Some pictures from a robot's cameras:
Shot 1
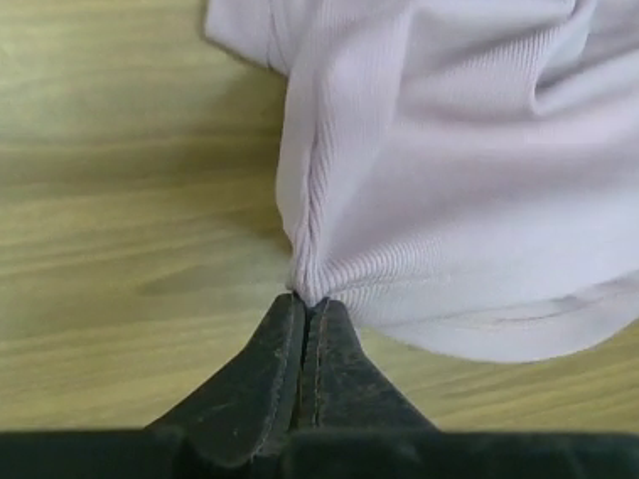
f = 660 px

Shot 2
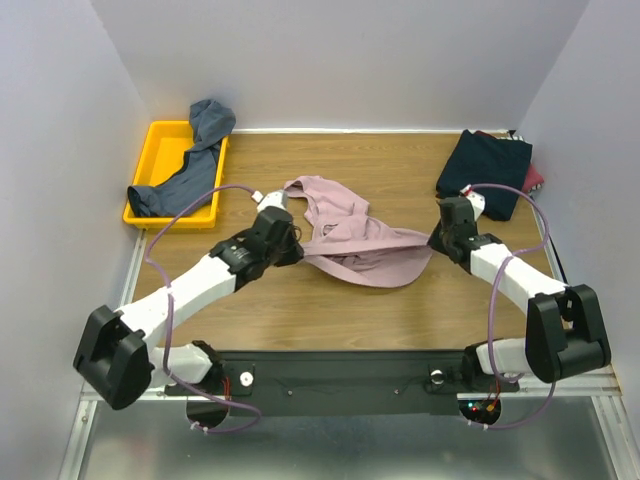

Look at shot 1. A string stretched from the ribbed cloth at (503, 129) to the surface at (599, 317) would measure twelve centimetres.
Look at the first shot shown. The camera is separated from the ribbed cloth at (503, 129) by twenty-four centimetres.
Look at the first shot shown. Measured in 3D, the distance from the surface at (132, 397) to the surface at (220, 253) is six centimetres.
